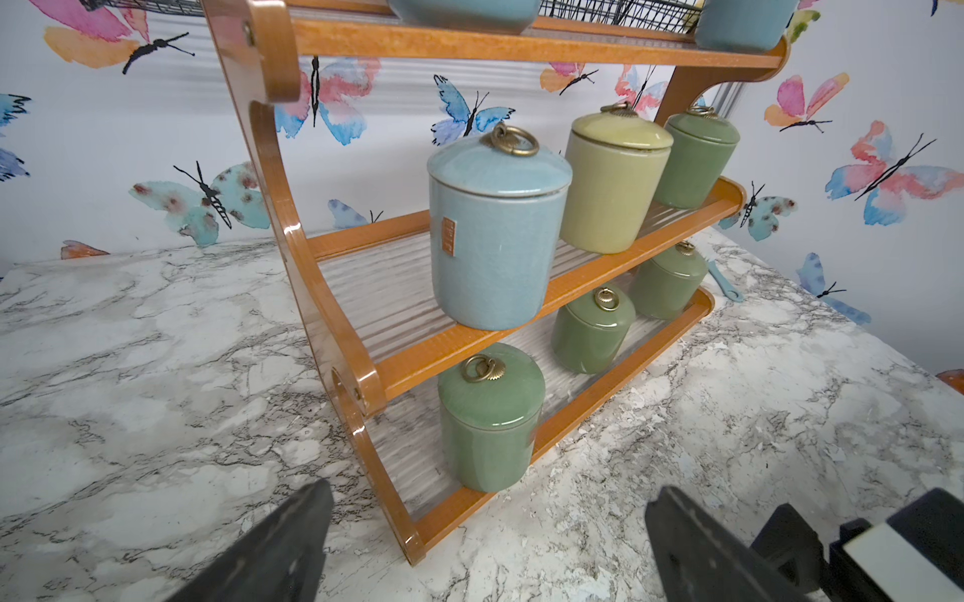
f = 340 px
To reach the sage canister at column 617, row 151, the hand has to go right.
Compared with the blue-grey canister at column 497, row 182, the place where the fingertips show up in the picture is lower.
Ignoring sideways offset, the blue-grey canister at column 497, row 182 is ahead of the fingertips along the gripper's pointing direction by 4.0 inches.
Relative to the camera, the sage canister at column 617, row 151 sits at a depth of 9.5 inches.
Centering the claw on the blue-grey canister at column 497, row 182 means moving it 0.2 inches right and 2.6 inches up.
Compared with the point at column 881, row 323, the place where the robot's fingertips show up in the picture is lower.
